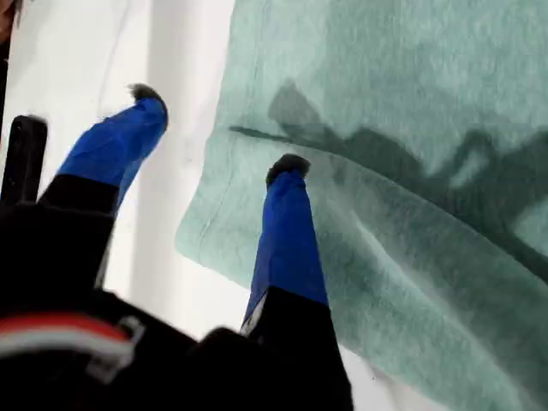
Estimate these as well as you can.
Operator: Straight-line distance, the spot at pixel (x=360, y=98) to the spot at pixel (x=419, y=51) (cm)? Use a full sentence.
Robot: distance from the spot at pixel (x=360, y=98) to the spot at pixel (x=419, y=51) is roughly 3 centimetres
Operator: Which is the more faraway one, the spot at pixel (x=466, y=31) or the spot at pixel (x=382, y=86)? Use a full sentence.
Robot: As for the spot at pixel (x=466, y=31) and the spot at pixel (x=382, y=86), the farther away is the spot at pixel (x=382, y=86).
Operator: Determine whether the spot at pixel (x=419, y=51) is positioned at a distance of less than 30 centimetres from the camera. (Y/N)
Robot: Y
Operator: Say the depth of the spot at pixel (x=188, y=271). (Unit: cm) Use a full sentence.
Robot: The estimated depth of the spot at pixel (x=188, y=271) from the camera is 30 centimetres.
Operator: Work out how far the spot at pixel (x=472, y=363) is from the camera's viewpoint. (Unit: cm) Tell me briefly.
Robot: The spot at pixel (x=472, y=363) sits 15 centimetres from the camera.
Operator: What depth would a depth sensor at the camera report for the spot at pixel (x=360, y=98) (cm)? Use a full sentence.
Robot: The camera sees the spot at pixel (x=360, y=98) at a depth of 19 centimetres.
